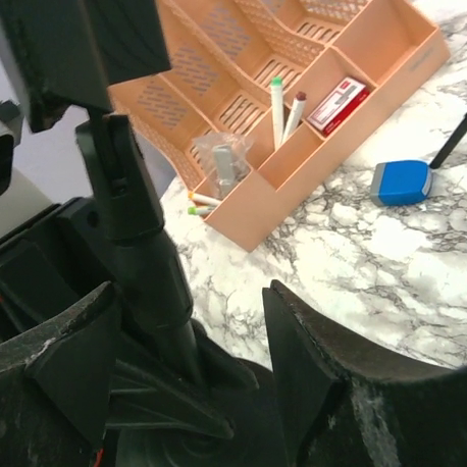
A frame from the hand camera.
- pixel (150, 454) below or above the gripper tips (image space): below
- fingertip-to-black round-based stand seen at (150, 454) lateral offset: left: 1.0 in
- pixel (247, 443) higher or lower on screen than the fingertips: lower
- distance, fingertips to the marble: 11.2 in
